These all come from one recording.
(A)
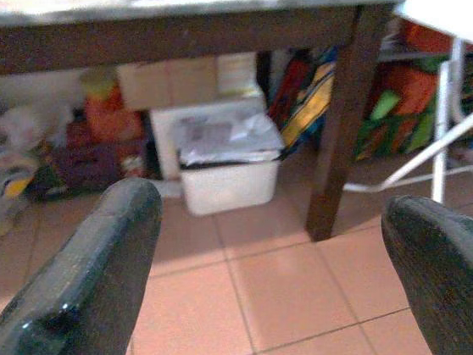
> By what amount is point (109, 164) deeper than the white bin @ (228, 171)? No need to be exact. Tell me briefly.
164 mm more distance.
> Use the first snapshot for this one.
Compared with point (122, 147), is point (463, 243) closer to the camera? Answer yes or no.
yes
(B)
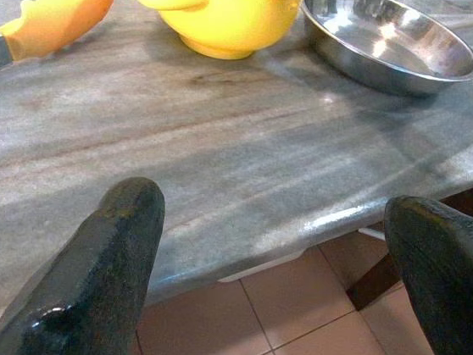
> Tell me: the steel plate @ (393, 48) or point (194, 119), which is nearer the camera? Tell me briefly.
Point (194, 119) sits closer.
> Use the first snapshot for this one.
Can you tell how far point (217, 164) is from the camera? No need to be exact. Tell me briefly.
972 mm from the camera.
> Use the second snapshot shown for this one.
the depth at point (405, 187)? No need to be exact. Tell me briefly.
Looks like 192 mm.
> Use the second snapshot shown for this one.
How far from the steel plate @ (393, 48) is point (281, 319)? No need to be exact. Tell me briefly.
Straight line: 710 mm.
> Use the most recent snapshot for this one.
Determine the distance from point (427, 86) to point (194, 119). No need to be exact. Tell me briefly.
Close to 165 mm.
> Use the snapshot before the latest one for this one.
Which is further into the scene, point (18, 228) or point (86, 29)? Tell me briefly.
Point (18, 228), I'd say.
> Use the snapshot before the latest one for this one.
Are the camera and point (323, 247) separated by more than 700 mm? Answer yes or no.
yes
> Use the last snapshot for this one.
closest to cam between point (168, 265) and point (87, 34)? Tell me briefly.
Point (168, 265) is nearer the lens.
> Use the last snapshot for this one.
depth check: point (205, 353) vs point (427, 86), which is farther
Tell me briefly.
Point (205, 353) lies farther out.
